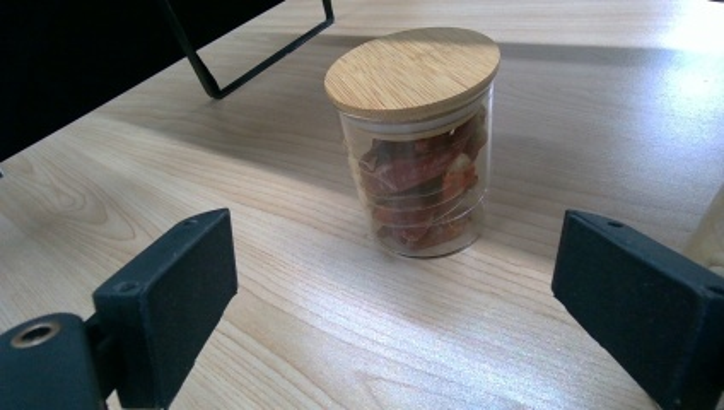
- The surface at (502, 265) is how far from the wooden table near (342, 340) (millimetres)? Reply in plain English.
- The distance is about 74 millimeters.
- How far into the scene is the wooden table near (342, 340), counting from the camera (millimetres)? Reply in plain English.
- The wooden table near (342, 340) sits about 149 millimeters away.
- What's the camera's distance to the surface at (64, 217) (millimetres)? Reply in plain English.
- It's about 259 millimeters away.
- I need to know which is nearer the camera, the surface at (654, 181) or the surface at (168, 158). Reply in plain English.
- The surface at (654, 181) is closer to the camera.
- How far does the surface at (502, 265) lie from the point of view of this shot (millimetres)? Reply in plain English.
- It's roughly 158 millimeters from the lens.
- Depth to the surface at (217, 221), please. In millimetres, please. Reply in plain English.
- Close to 86 millimeters.
